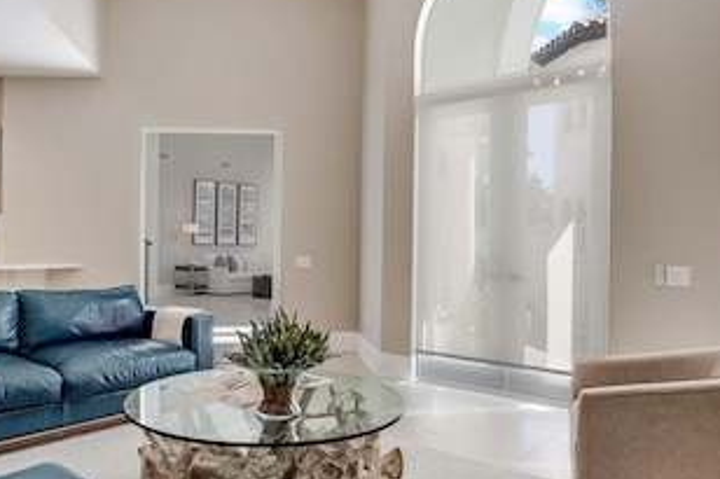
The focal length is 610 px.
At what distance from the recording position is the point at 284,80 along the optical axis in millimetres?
6407

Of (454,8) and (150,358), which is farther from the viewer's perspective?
(454,8)

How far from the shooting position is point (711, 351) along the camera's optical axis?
314cm

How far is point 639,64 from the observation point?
170 inches

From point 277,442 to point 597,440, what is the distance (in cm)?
131

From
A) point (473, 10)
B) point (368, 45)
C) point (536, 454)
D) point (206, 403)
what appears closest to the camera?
point (206, 403)

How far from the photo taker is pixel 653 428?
2593mm

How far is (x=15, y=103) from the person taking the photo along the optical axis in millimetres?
5948

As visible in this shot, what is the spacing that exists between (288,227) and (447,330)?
2.03 metres

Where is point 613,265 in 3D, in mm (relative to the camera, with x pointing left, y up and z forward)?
(-1635, -169, 4382)

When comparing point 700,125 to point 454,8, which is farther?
point 454,8

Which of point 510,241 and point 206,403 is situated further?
point 510,241

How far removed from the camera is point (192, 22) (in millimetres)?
6252

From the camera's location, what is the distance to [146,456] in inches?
104

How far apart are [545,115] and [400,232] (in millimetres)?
1475

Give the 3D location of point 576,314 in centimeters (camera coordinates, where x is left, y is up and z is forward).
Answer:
(-151, -54, 471)

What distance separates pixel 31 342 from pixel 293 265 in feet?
10.0

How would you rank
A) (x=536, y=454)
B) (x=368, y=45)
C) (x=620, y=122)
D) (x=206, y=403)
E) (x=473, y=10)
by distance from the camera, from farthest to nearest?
(x=368, y=45) > (x=473, y=10) > (x=620, y=122) > (x=536, y=454) > (x=206, y=403)

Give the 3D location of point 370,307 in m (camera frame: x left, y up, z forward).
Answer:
(-0.05, -0.65, 5.99)

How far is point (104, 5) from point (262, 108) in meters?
1.96

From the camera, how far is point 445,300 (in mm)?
5403

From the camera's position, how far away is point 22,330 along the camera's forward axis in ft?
12.4

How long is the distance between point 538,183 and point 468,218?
64 cm
